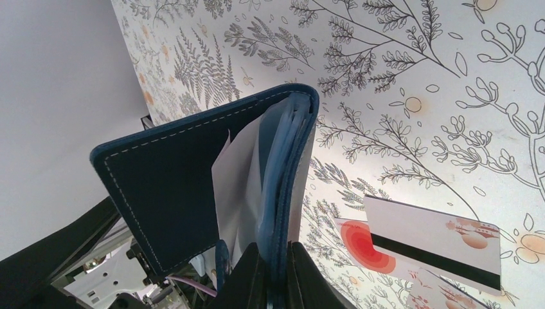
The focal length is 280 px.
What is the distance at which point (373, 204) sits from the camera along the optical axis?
21.2cm

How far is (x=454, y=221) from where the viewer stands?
6.58 inches

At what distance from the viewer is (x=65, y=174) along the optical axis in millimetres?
592

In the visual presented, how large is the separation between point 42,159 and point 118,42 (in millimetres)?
281

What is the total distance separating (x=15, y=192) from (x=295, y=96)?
68.7 centimetres

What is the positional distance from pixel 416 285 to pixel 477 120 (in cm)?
14.5

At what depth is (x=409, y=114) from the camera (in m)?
0.159

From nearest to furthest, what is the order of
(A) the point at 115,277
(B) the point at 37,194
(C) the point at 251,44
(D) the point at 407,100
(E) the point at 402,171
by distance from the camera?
(D) the point at 407,100 → (E) the point at 402,171 → (C) the point at 251,44 → (A) the point at 115,277 → (B) the point at 37,194

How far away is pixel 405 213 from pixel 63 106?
0.616m

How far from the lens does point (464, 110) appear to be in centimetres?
13.6

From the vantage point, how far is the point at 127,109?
2.022 ft

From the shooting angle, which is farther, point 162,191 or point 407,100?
point 407,100

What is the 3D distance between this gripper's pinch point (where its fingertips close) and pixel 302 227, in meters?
0.225

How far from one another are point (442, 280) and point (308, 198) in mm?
129

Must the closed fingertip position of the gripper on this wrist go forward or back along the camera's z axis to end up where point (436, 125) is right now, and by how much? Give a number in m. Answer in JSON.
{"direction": "forward", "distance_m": 0.055}

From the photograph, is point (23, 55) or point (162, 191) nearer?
point (162, 191)

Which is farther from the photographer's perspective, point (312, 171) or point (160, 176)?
point (312, 171)

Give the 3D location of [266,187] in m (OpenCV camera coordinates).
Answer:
(-0.002, 0.009, 0.085)

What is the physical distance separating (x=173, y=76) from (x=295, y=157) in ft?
1.190

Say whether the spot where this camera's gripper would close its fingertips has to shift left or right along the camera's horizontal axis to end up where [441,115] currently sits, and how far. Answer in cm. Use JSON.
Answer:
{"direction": "right", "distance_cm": 8.7}

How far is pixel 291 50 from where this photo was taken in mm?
204

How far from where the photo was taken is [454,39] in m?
0.126

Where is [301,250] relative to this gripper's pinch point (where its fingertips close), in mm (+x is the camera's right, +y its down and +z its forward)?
(6, -6, -14)

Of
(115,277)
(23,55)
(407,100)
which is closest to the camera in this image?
(407,100)

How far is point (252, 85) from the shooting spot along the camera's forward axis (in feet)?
0.860

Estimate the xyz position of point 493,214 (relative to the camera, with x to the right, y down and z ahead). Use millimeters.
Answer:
(119, 31, 149)

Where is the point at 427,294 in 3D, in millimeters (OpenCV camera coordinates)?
(119, 106, 212)
